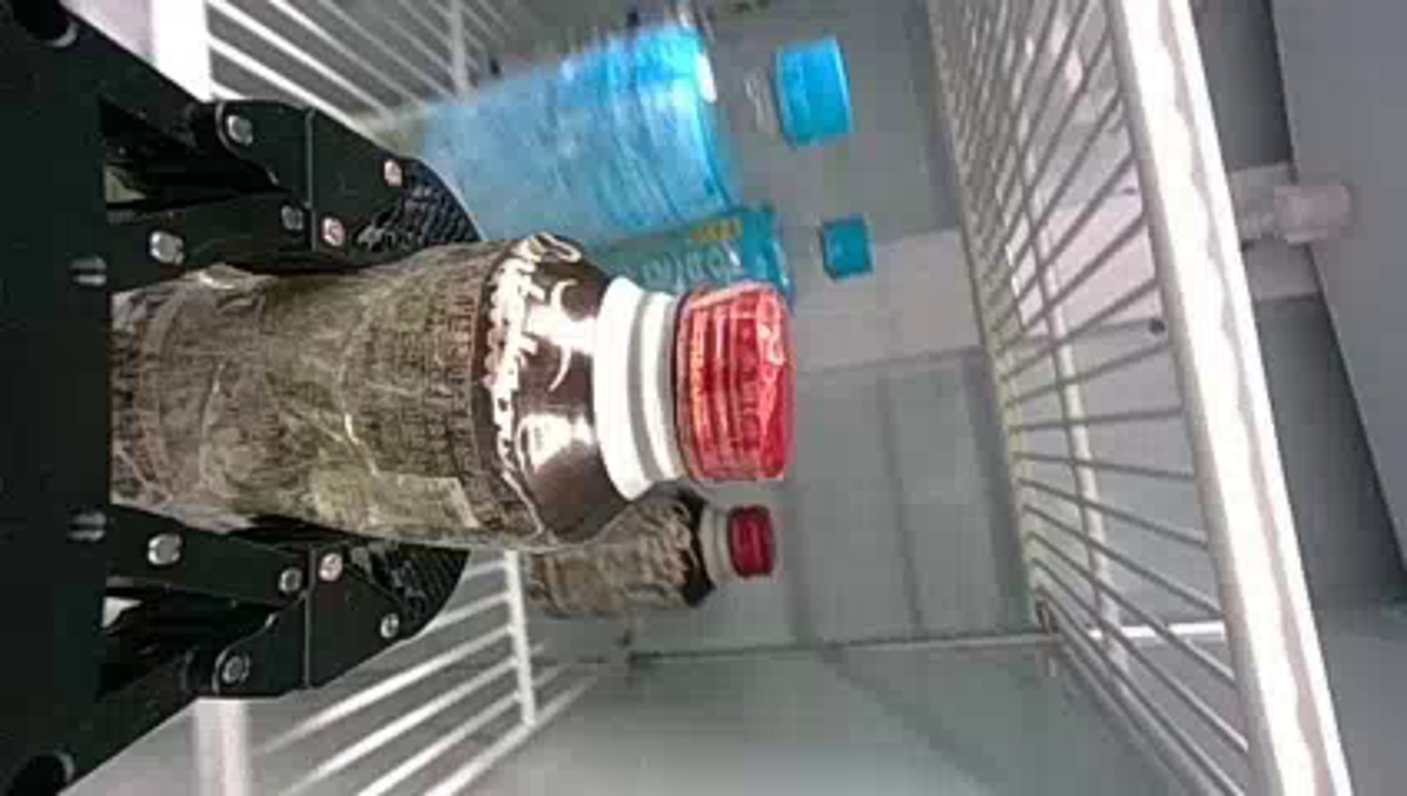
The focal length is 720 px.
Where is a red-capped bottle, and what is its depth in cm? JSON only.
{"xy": [446, 399], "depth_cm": 11.2}
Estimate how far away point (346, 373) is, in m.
0.118
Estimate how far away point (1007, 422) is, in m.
0.471
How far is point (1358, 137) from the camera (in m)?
0.378
